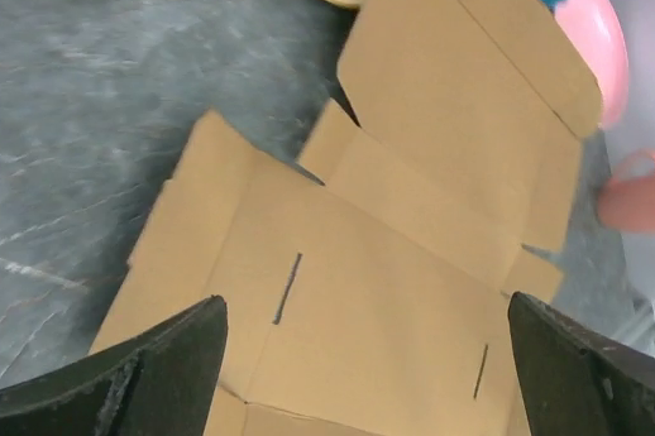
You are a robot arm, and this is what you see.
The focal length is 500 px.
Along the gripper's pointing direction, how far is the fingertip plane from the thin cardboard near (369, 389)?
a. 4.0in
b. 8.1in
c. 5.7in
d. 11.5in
a. 4.0in
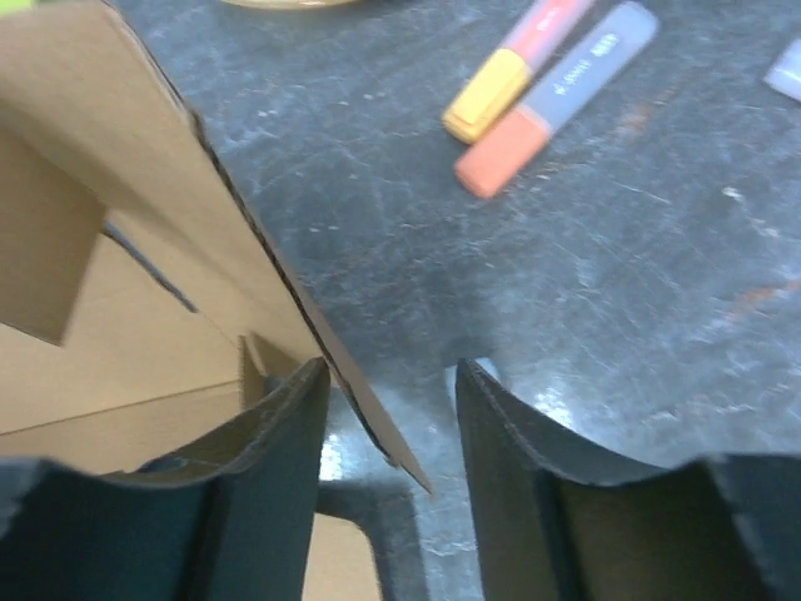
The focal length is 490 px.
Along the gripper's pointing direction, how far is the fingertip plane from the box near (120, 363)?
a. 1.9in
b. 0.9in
a. 1.9in
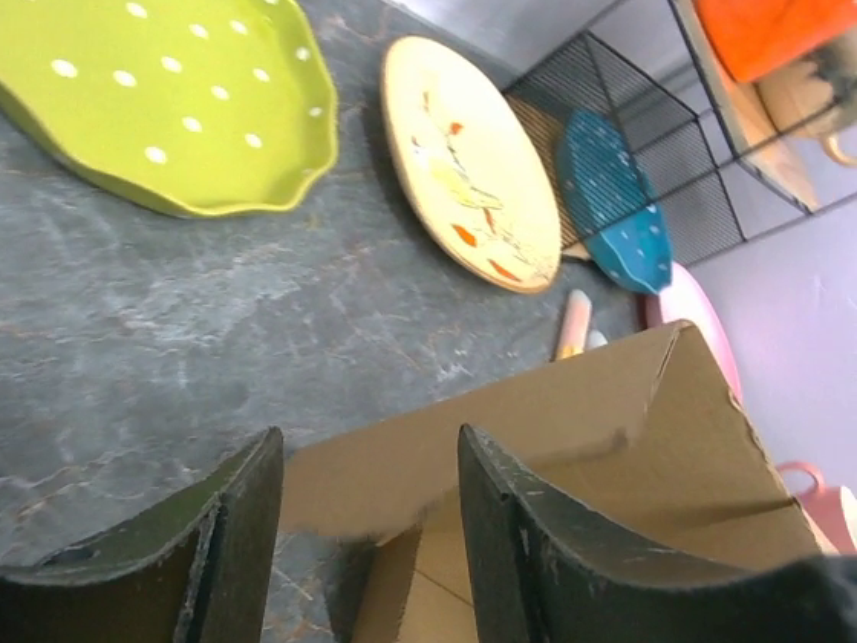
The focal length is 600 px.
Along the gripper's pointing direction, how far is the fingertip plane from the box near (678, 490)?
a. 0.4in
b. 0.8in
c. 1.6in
a. 0.4in
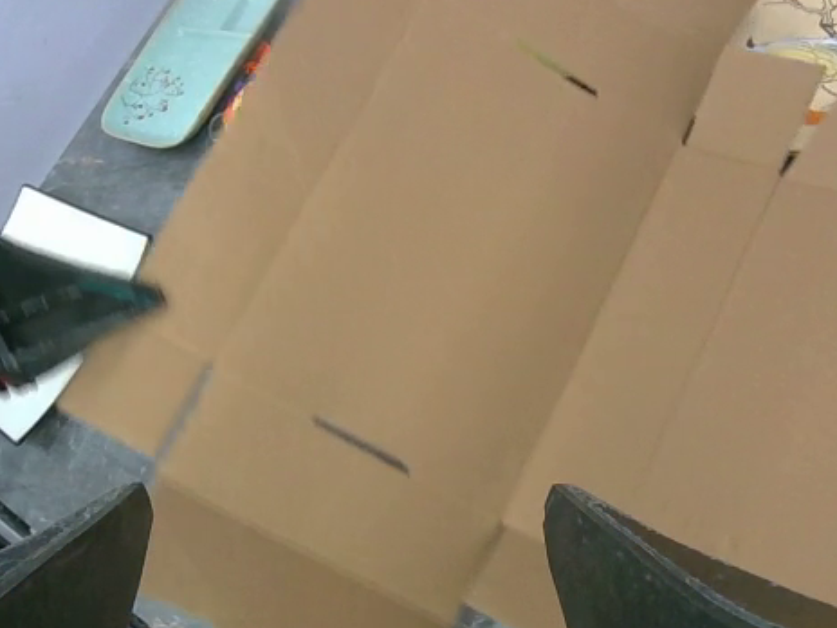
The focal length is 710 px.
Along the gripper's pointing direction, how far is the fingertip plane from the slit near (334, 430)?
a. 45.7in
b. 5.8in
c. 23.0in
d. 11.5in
b. 5.8in
